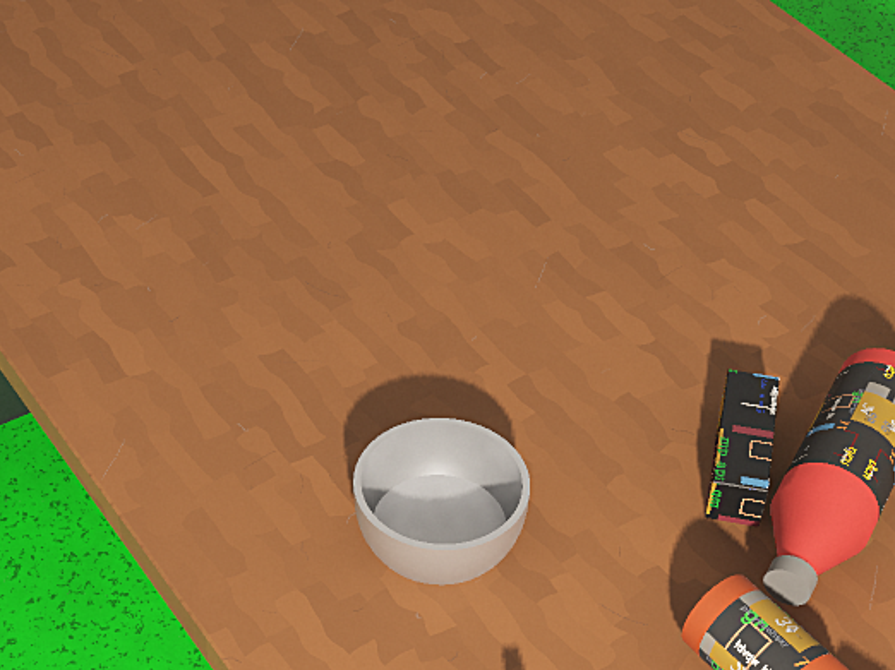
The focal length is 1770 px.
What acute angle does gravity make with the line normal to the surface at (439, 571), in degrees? roughly 79°
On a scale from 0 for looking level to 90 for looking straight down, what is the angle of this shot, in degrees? roughly 43°
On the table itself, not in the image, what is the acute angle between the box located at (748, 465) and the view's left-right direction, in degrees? roughly 79°
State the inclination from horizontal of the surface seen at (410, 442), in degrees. roughly 86°
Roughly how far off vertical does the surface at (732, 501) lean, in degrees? roughly 0°
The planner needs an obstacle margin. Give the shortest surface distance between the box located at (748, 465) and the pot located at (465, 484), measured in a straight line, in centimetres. roughly 12 cm
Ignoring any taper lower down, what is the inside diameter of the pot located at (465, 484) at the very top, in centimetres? roughly 10 cm
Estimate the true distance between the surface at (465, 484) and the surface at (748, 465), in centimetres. roughly 18 cm
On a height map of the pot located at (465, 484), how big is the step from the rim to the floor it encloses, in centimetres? roughly 4 cm
